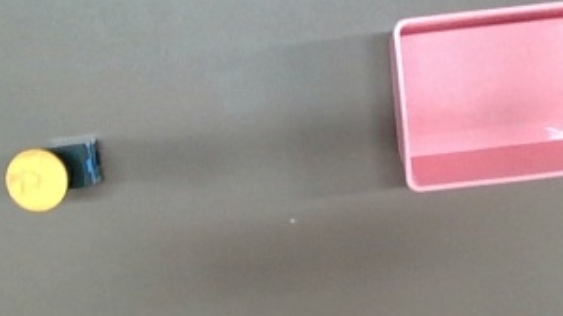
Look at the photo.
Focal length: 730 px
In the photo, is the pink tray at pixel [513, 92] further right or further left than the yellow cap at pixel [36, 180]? right
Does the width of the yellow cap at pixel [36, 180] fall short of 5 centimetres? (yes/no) yes
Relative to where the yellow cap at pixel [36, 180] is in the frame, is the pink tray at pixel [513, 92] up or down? up
